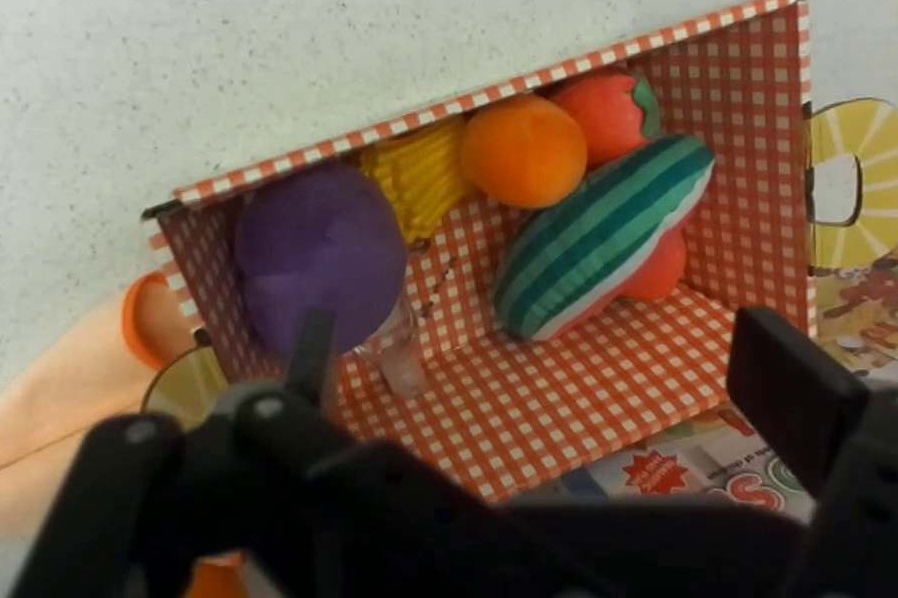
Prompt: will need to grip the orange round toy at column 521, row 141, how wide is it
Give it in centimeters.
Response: about 5.5 cm

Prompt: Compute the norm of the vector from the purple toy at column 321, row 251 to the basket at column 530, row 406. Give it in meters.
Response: about 0.142 m

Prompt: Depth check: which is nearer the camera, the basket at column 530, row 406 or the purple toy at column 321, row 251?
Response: the purple toy

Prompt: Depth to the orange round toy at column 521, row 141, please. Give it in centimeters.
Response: about 31.0 cm

